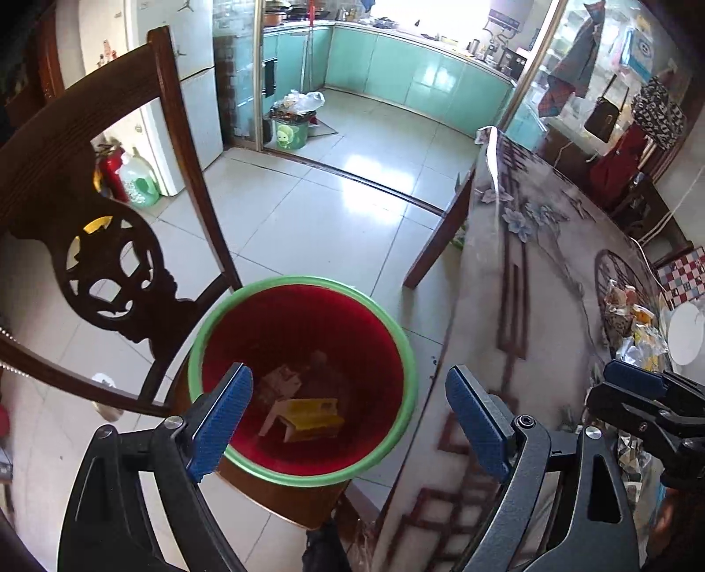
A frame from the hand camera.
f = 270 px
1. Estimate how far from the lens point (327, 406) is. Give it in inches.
~15.9 inches
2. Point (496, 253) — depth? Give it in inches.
~11.8 inches
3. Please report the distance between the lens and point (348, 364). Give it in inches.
~17.9 inches
